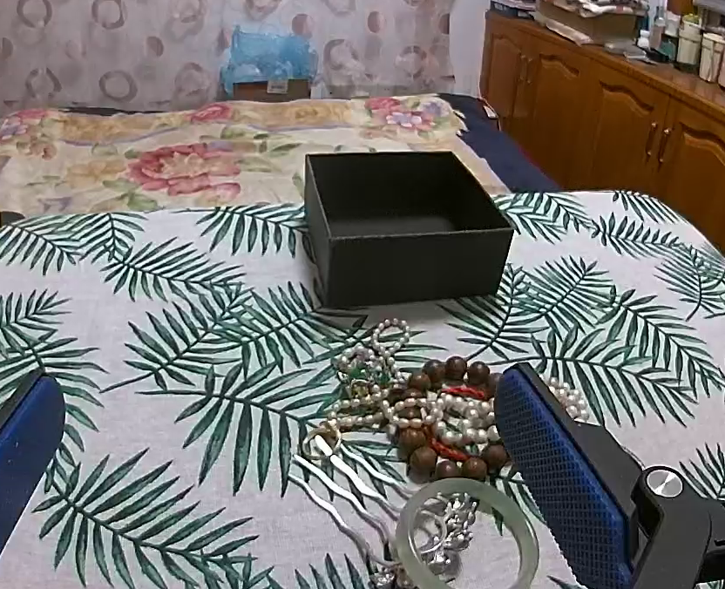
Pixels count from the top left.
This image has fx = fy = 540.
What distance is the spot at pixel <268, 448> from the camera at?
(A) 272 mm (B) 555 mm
(A) 272 mm

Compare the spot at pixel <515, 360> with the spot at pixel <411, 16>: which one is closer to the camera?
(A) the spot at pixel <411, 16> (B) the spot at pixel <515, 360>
(B) the spot at pixel <515, 360>

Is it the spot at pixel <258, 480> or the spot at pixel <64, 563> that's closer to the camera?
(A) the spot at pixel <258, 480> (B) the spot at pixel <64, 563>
(B) the spot at pixel <64, 563>

